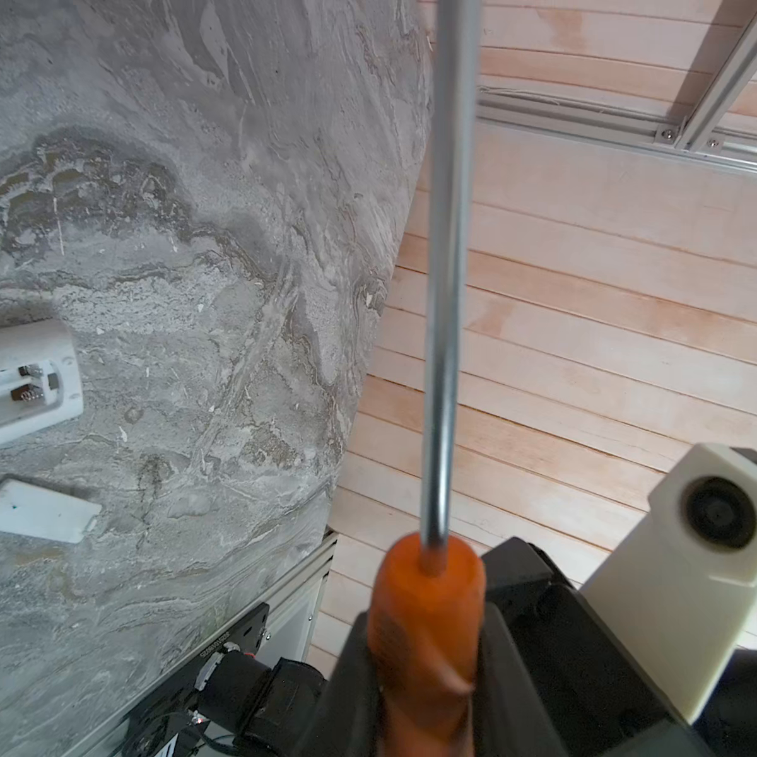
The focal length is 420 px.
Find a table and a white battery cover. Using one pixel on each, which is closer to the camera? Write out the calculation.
Table: at (172, 341), depth: about 30.5 cm
White battery cover: at (38, 511), depth: about 24.0 cm
Comparison: 24.0 < 30.5
Closer: white battery cover
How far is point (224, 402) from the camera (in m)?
0.376
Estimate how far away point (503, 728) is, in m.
0.064
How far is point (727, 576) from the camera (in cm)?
13.3
